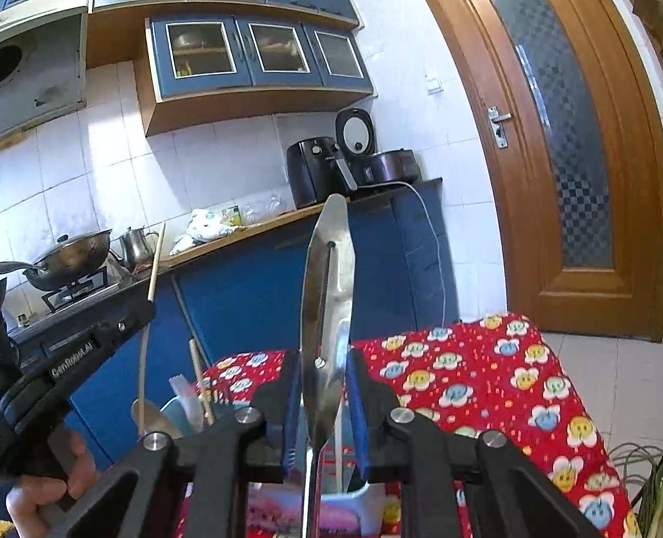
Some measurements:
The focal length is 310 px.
Camera-to-spot at (518,303) range, in millimetres?
Answer: 1252 mm
How far away from the viewer does the wok at (71,253) sit, in millimetres?
Answer: 598 mm
How far is the spot at (140,148) from me, looking through this camera, in millimetres?
Answer: 999 mm
Need the farther of the spot at (213,272) and the spot at (503,293) from the camera.
Answer: the spot at (503,293)
I want to know how far the spot at (407,76) is from the camera. I need it in millimetres.
Answer: 1273 mm
Find the distance between the spot at (185,351) and the camera. I need it in millimetres.
Answer: 677 mm
does the spot at (424,179) exceed 850 mm in distance from the camera
Answer yes or no.
Answer: yes
